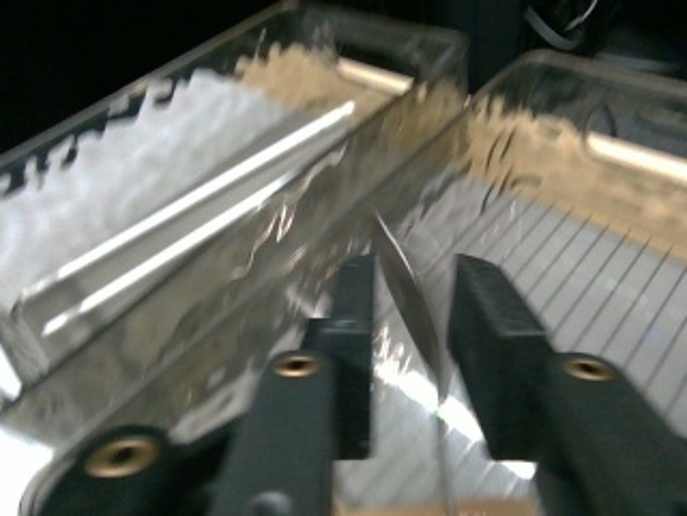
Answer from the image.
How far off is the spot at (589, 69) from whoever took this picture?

About 20.4cm from the camera.

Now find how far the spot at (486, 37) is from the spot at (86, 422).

Approximately 125.2cm.

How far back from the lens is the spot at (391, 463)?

18.5cm, roughly.

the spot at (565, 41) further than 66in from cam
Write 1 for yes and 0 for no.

0

